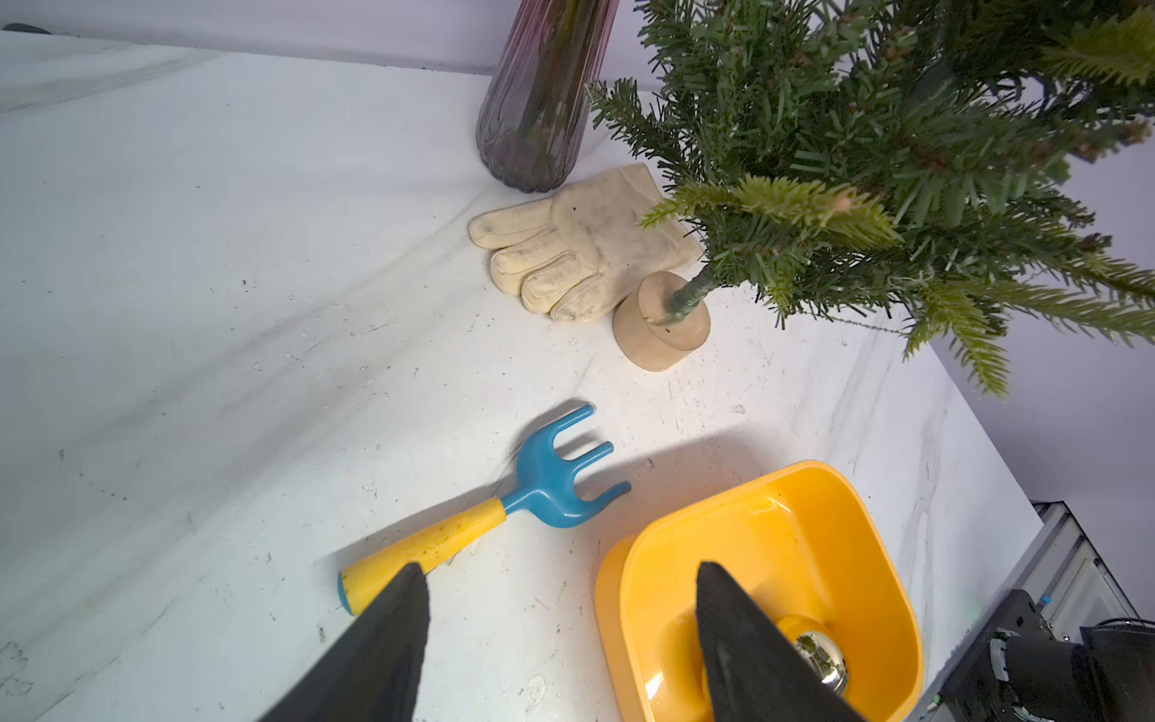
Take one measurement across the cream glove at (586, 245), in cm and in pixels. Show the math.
Physical size: about 13.7 cm
Opposite edges: (566, 185), (610, 312)
Size in pixels = sqrt((610 - 566)^2 + (312 - 185)^2) = 134 px
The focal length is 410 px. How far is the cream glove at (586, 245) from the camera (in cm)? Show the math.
Depth = focal length * physical size / size in pixels = 410 * 13.7 / 134 = 41.9 cm
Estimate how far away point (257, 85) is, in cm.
35.0
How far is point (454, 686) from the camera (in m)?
0.248
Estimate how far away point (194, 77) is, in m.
0.331
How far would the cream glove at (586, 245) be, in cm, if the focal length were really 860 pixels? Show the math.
Depth = focal length * physical size / size in pixels = 860 * 13.7 / 134 = 87.9 cm
